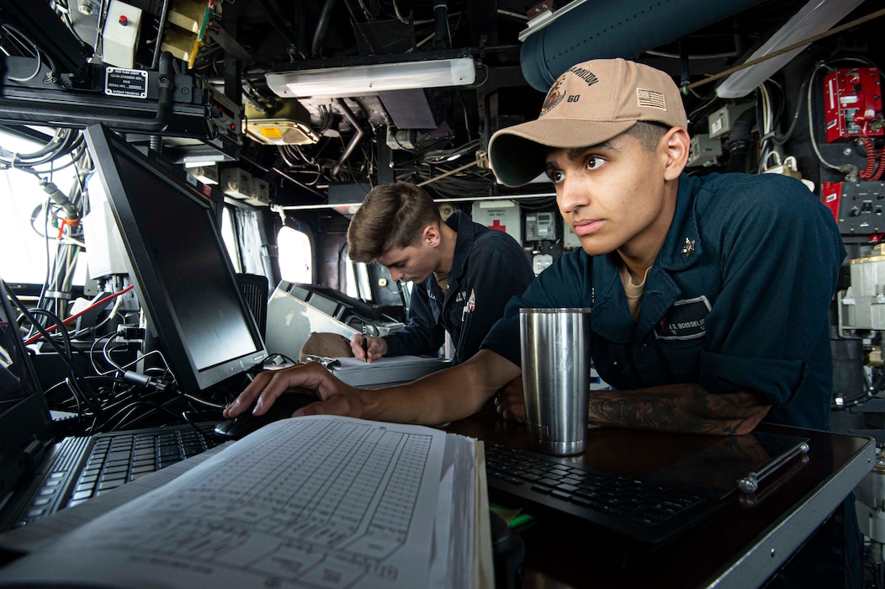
Input: At what distance from the camera does the stainless steel tumbler appear? A rough figure will do.
Output: 0.58m
Input: Depth of the computer monitor from the viewer? A rough figure will do.
Output: 0.77m
Input: Determine whether point (565, 405) is positioned at a distance of less than 1m from the camera.
Output: Yes
Input: The stainless steel tumbler at (555, 376) to the computer monitor at (176, 266), how far? A rough figure will do.
Output: 0.54m
Input: Given 0.6m, is the tan ball cap nearer the camera than that?
Output: No
